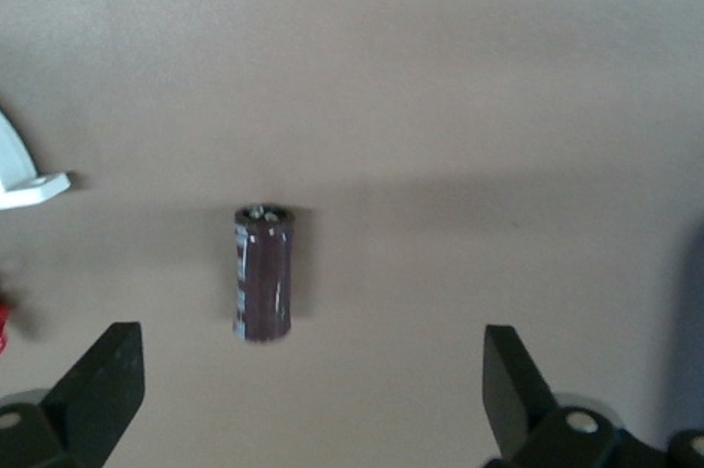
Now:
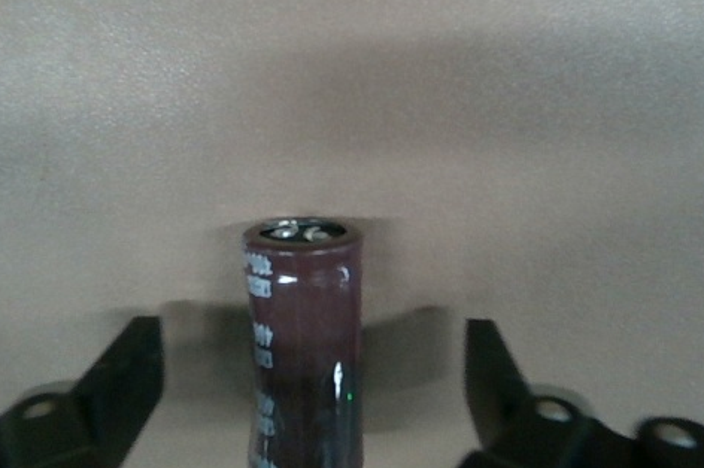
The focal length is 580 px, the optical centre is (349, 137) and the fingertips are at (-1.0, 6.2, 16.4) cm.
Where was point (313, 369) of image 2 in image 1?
[264, 281]
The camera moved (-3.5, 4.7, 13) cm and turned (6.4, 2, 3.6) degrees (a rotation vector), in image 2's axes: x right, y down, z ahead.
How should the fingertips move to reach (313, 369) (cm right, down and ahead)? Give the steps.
In image 1: (264, 281)
Lens distortion: small
Corrected for the turn = (264, 281) rotated by (-6.4, -2, -3.6) degrees = (251, 359)
Disparity in x = 251 - 313 = -62 px
Pixels from centre = 251 - 349 = -98 px
Depth = (focal length · move right - pixels from centre · move ahead) / disparity = (580 · (-3.5) - (-98) · 13) / (-62) = (-2030 - (-1274)) / (-62) = -756 / (-62) = 12.2 cm
Right of the camera = (x - centre x) · depth / focal length = (313 - 349) · 12.2 / 580 = -0.8 cm
Down from the camera = (y - centre y) · depth / focal length = (369 - 137) · 12.2 / 580 = 4.9 cm
Offset = (right, down, depth) - fingertips = (-0.8, 4.9, 12.2) - (-1.0, 6.2, 16.4) = (0.2, -1.3, -4.2) cm
Would the fingertips close on that exact spot? maybe
